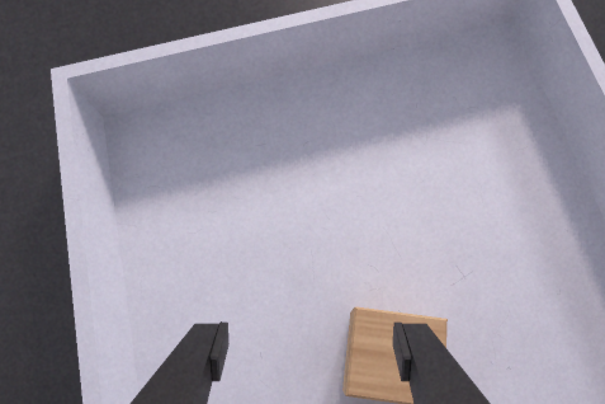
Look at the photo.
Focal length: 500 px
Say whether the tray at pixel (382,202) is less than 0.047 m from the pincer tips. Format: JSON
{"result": false}
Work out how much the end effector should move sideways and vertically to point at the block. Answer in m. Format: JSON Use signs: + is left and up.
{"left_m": -0.023, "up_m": -0.025}
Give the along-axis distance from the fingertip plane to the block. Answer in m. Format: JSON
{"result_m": 0.022}
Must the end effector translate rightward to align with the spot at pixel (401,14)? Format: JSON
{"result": true}
